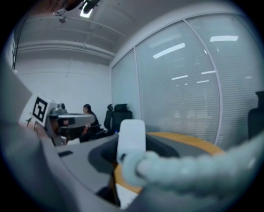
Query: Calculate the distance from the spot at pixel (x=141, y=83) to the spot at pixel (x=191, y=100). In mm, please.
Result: 766 millimeters.
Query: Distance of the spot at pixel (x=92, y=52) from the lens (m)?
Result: 1.248 meters.
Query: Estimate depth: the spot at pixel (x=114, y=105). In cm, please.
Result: 173.3 centimeters.
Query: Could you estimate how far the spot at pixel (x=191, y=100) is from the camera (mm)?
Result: 525 millimeters.
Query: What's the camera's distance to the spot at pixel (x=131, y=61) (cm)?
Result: 115.1 centimeters.
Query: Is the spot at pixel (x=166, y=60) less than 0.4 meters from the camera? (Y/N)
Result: N.
